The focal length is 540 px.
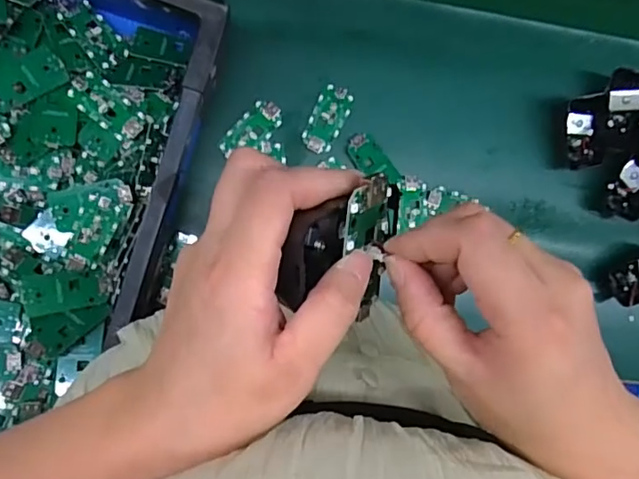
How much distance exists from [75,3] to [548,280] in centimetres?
43.7

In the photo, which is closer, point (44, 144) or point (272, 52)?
point (44, 144)

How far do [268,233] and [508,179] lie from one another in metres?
0.408

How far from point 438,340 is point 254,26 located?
386mm

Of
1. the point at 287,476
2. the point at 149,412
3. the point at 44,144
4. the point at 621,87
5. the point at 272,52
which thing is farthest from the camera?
the point at 621,87

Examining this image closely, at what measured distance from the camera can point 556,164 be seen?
53.7 centimetres

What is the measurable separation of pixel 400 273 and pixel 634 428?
4.29 inches

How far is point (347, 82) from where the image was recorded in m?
0.504

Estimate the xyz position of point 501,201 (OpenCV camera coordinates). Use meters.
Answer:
(0.180, -0.037, 0.532)

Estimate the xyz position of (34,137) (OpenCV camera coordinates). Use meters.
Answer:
(-0.226, -0.081, 0.429)

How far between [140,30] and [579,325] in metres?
0.424

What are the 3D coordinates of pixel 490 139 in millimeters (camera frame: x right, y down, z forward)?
(171, -100, 536)

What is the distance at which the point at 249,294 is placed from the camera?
183 millimetres

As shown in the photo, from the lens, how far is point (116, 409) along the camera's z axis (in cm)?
20.2

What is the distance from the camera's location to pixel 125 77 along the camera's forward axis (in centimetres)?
44.6

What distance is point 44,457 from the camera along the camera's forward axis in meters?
0.205

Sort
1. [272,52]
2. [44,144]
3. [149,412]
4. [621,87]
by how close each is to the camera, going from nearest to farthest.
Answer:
[149,412]
[44,144]
[272,52]
[621,87]

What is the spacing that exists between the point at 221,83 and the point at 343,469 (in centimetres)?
39.4

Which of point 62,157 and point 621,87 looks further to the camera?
point 621,87

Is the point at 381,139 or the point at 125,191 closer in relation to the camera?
the point at 125,191

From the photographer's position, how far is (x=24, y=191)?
1.418 ft

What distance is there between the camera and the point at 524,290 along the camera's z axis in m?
0.179

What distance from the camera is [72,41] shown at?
1.453ft
